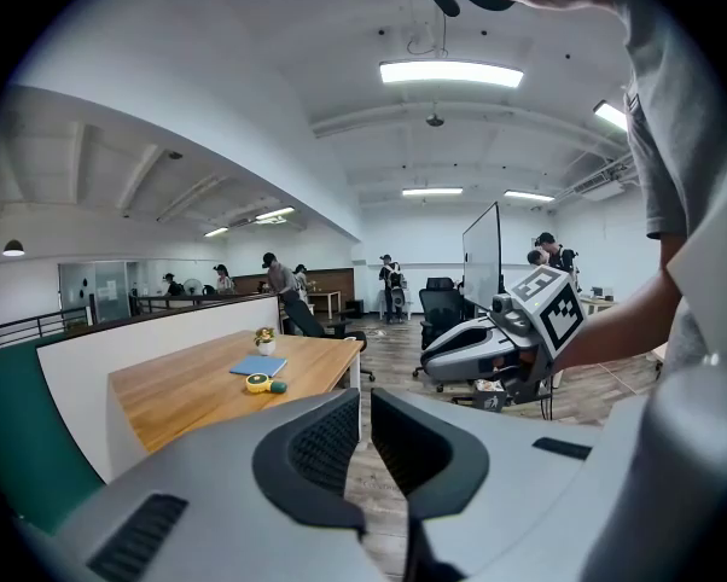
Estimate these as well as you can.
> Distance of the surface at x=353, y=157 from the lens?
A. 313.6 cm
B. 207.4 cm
A.
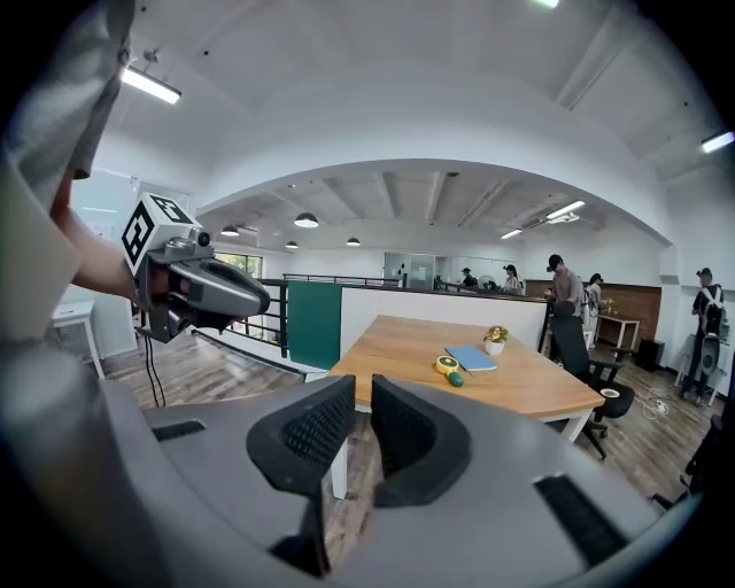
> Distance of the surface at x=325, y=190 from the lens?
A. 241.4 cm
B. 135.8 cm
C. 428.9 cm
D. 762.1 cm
C.
